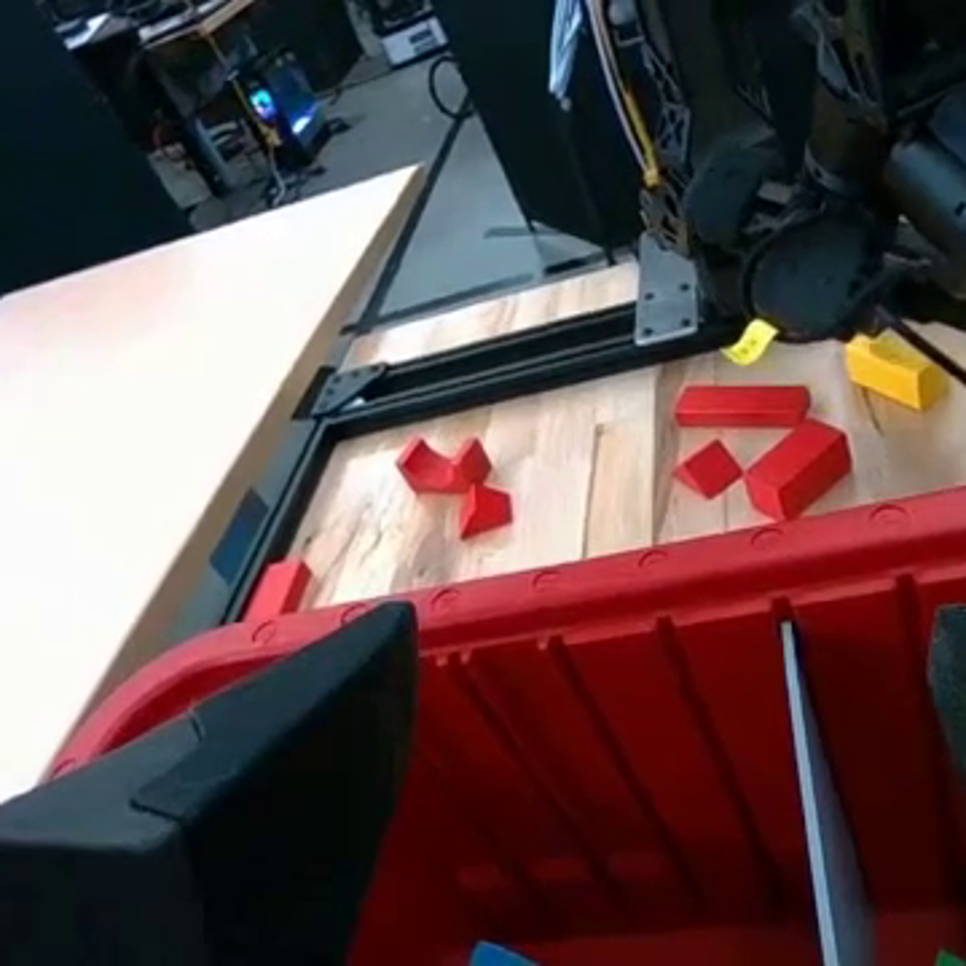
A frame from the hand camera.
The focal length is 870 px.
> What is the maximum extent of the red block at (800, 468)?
I make the red block at (800, 468) about 7.0 cm.
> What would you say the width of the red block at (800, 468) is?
4.1 cm
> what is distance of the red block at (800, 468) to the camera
I'd say 51.8 cm.
